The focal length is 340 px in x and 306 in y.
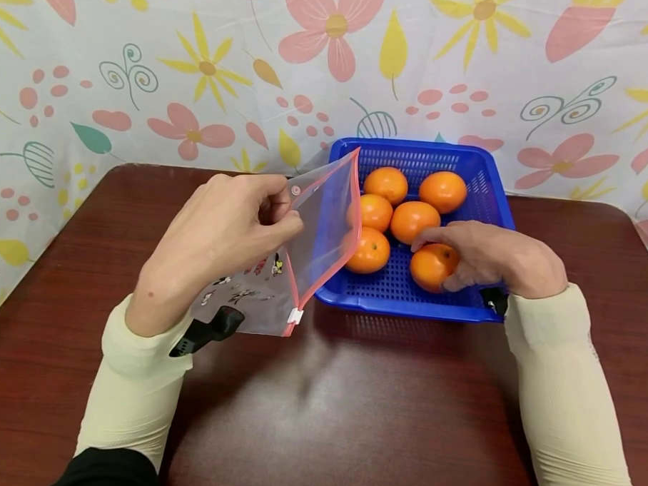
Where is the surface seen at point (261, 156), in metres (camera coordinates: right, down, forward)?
(-0.117, -0.180, 0.638)

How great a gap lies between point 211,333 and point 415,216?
35.7 centimetres

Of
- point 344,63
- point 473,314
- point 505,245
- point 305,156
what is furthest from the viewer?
point 305,156

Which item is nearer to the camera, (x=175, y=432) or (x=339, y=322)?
(x=175, y=432)

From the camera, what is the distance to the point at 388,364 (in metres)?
0.448

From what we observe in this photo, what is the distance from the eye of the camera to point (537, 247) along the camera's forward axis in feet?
1.089

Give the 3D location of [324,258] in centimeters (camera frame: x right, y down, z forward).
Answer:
(0.0, 1.9, 37.2)

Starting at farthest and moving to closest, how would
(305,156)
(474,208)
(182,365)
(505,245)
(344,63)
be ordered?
(305,156) > (474,208) > (344,63) > (505,245) > (182,365)

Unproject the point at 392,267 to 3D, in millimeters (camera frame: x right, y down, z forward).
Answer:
(109, 42, 535)

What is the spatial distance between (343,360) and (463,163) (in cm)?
41.3

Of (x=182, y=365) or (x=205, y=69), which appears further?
(x=205, y=69)

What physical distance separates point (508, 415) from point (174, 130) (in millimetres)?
701

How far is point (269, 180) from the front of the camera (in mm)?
296

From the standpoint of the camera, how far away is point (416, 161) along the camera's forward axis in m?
0.602

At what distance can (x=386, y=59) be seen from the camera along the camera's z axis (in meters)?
0.467

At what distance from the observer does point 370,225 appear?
0.533 m

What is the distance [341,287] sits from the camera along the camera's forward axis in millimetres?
515

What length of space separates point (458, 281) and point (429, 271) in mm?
57

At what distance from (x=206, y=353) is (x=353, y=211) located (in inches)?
11.56

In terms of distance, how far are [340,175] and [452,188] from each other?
24.1 cm

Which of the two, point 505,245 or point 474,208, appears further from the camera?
point 474,208

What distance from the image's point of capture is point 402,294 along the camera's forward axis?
1.672ft

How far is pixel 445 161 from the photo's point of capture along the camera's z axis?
594 millimetres
